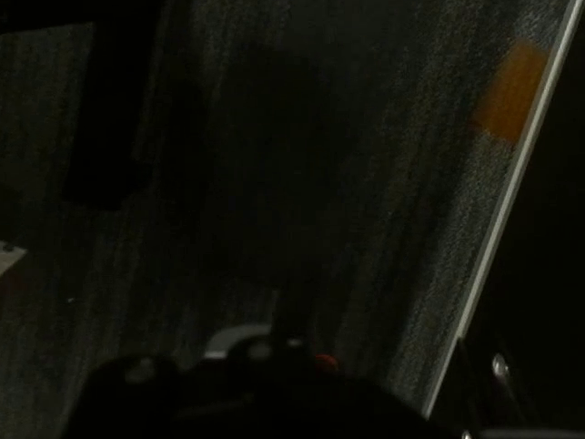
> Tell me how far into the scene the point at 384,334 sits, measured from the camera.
approximately 1.130 meters
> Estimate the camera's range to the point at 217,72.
approximately 0.994 meters
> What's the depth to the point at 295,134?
approximately 1.021 meters
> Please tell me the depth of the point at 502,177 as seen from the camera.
approximately 1.033 meters
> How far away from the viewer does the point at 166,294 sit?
approximately 1.119 meters
